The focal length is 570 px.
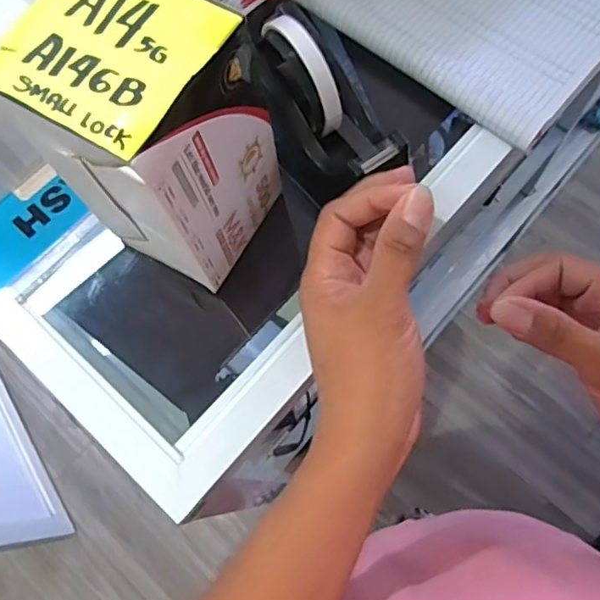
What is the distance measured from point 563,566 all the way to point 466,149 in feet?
0.96

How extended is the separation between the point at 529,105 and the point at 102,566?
54.08 inches

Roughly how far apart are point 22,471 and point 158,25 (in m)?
1.32

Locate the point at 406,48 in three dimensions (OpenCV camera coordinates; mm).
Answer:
(85, -200, 442)

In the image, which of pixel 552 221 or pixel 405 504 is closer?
pixel 405 504

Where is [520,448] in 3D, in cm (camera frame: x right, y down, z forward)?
(52.7, 35.2, 135.8)

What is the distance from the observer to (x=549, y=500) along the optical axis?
128.6 cm

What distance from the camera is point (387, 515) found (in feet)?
4.34

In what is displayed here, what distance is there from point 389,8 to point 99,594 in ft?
4.54

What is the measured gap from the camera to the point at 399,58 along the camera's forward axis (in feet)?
1.46

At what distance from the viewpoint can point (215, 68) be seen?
276 mm

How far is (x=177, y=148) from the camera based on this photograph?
10.93 inches

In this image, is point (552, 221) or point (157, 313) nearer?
point (157, 313)

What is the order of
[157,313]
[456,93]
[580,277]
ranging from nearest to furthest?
[580,277]
[456,93]
[157,313]

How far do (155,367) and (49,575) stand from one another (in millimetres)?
1041

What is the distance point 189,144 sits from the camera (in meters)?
0.28

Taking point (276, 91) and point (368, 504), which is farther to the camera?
point (276, 91)

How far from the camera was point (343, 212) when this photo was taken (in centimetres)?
30.7

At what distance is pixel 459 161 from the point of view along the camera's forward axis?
43.9cm

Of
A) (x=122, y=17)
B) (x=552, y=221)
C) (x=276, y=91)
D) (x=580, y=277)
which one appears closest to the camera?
(x=122, y=17)

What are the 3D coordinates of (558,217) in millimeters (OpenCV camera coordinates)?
(701, -226, 1513)

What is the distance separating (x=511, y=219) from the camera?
4.051 feet

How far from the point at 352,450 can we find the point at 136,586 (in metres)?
1.29
